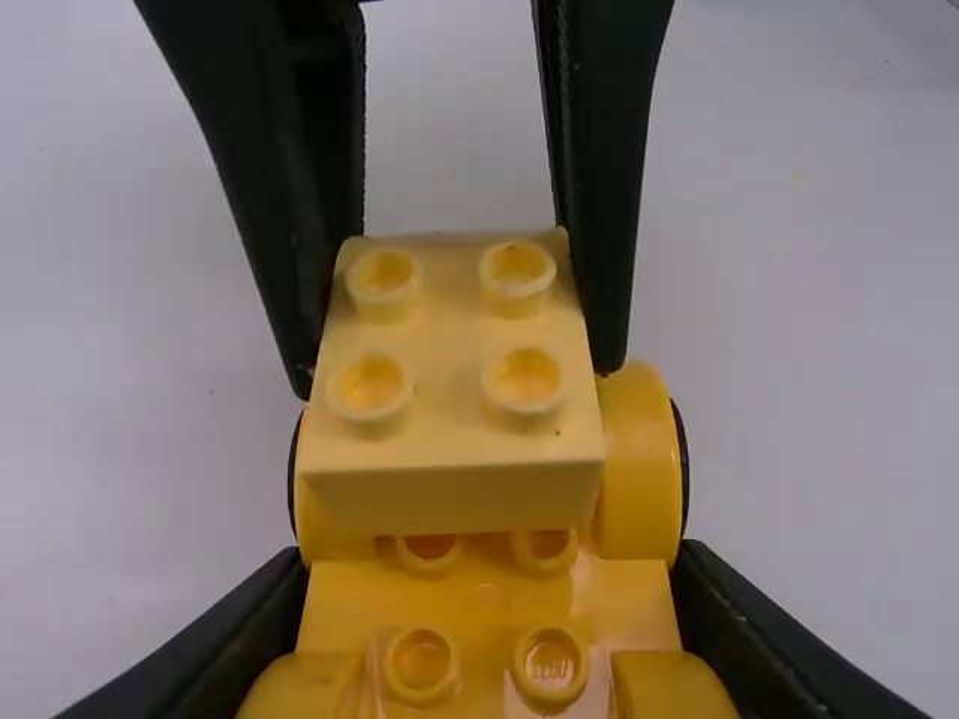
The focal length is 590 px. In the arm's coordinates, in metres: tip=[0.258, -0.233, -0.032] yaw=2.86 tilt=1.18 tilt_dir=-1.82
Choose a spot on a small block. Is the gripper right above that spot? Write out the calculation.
Small block: at (450, 328)
Spot straight below the gripper: (495, 577)
Offset right in the picture ≈ -0.001 m
Offset up in the picture ≈ 0.012 m
Picture right, in the arm's axes = (cos(yaw), sin(yaw)) = (cos(2.86), sin(2.86)) = (-0.961, 0.278)
Picture up, in the arm's axes = (-sin(yaw), cos(yaw)) = (-0.278, -0.961)
Move = offset right × picture right + offset up × picture up = -0.001 × (-0.961, 0.278) + 0.012 × (-0.278, -0.961) = (-0.002, -0.012) m
Goal = tip + move = (0.258, -0.233) + (-0.002, -0.012) = (0.256, -0.245) m
Length of the move = √((-0.002)² + (-0.012)²) = 0.012 m
Lined up (within 0.02 m)? 0.012 < 0.02, so yes
